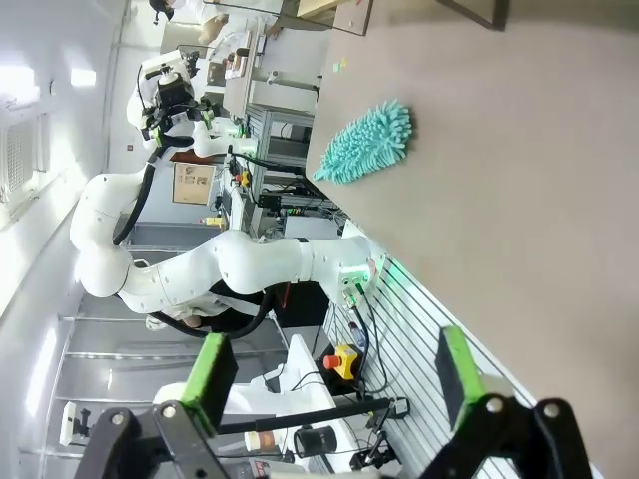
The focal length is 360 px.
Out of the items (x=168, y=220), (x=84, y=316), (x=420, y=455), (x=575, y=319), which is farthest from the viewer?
(x=168, y=220)

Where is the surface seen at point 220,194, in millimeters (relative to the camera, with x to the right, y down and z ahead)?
(-727, -379, 2535)

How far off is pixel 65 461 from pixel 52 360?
3.631 feet

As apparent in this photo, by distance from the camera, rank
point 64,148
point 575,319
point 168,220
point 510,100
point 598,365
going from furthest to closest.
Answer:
1. point 168,220
2. point 64,148
3. point 510,100
4. point 575,319
5. point 598,365

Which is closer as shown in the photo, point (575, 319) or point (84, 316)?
point (575, 319)

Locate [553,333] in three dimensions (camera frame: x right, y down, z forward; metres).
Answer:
(0.255, 0.096, 0.329)

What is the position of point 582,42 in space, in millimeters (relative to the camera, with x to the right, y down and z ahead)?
(287, -223, 272)

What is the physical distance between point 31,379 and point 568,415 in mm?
3614

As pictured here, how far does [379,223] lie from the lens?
666 mm

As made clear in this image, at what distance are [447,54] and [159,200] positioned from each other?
5141mm

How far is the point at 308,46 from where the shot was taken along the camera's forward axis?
10.527 feet

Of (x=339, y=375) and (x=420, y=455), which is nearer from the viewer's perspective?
(x=420, y=455)

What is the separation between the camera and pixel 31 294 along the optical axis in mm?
2510

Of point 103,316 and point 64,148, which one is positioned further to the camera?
point 103,316

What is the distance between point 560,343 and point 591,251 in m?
0.10

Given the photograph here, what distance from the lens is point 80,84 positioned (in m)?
3.12

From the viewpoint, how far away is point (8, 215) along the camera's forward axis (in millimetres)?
2191

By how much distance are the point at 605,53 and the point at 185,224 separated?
5.54 metres

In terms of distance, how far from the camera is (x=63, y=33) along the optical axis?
8.078 ft

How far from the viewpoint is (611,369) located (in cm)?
25.6

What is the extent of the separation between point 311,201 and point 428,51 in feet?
6.13

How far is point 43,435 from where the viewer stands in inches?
86.79

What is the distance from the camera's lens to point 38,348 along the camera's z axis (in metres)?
2.51
